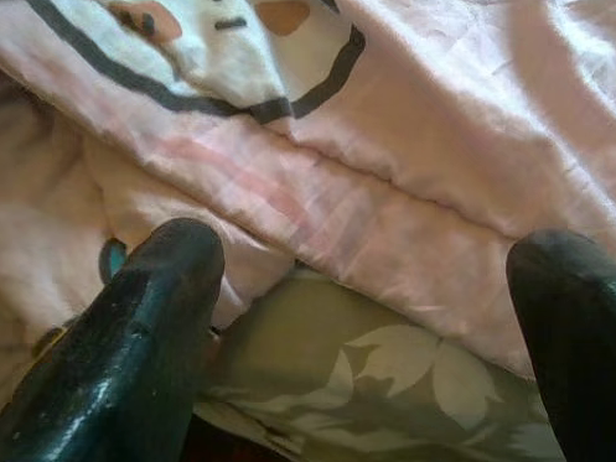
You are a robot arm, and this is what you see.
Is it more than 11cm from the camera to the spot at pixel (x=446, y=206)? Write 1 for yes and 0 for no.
1
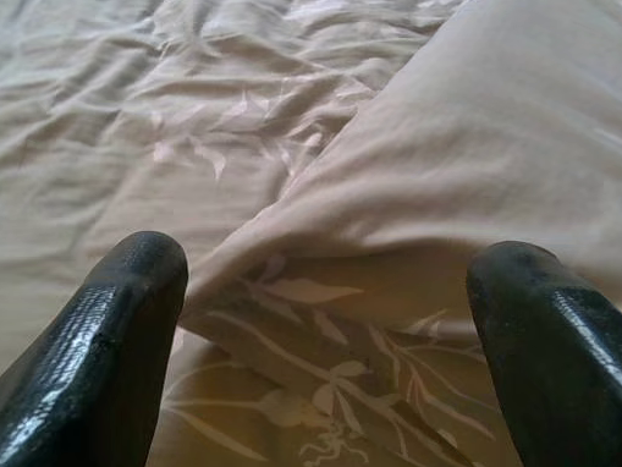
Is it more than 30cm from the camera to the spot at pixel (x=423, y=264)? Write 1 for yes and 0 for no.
0
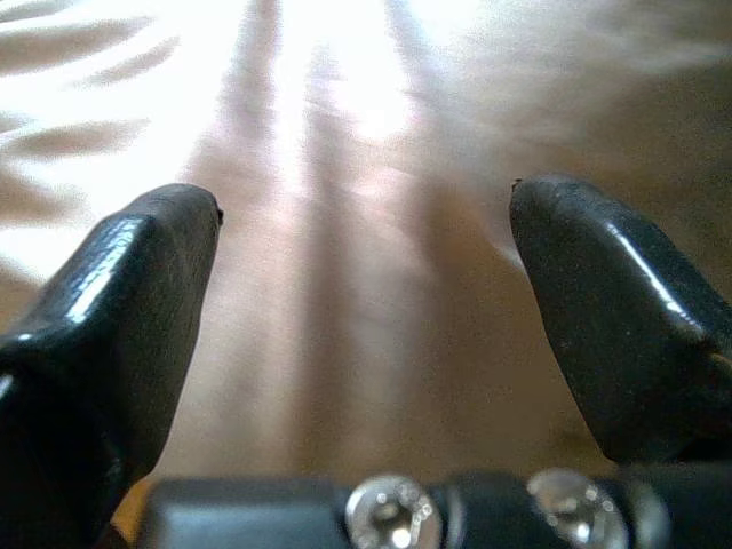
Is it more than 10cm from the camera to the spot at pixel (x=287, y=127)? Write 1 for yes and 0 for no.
1
